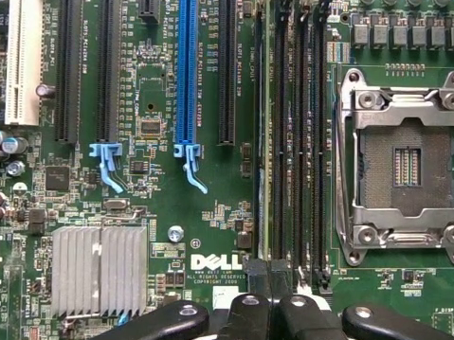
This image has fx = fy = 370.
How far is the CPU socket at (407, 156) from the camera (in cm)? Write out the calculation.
Physical span ≈ 8.4 cm
Edge pixels: (407, 89), (408, 248)
Span in the image = √((408 - 407)² + (248 - 89)²) = 159 px
Depth = focal length × physical span / span in the image = 370 × 8.4 / 159 = 19.5 cm
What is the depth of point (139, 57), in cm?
19.9
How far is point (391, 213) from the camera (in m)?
0.195
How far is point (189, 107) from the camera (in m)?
0.191
